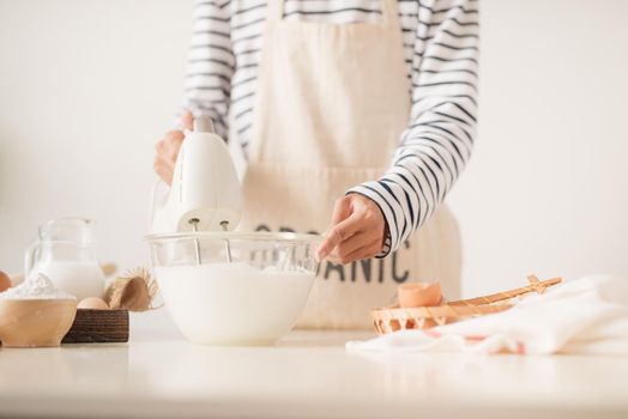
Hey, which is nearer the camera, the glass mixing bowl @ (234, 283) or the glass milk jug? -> the glass mixing bowl
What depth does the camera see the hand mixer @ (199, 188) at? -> approximately 1.88 meters
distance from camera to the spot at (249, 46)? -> approximately 2.55 meters
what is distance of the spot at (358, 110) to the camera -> approximately 2.53 meters
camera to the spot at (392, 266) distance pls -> approximately 2.50 meters
